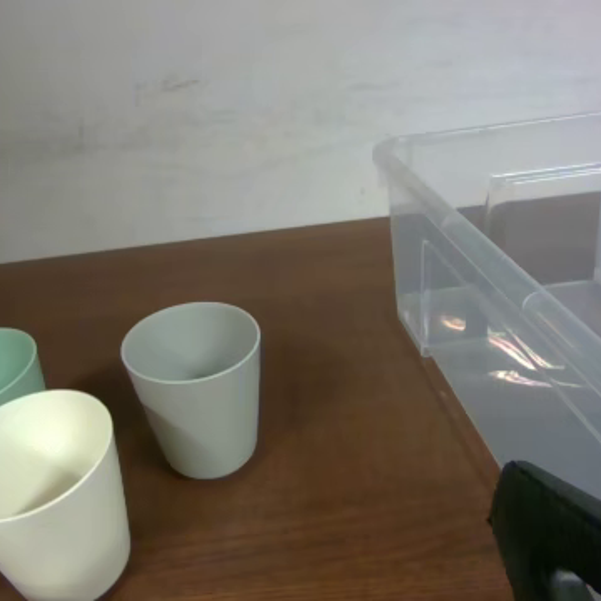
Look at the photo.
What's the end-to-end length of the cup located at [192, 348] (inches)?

4.0 in

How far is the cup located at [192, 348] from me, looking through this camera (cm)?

33.9 cm

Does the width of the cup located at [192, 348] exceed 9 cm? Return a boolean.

false

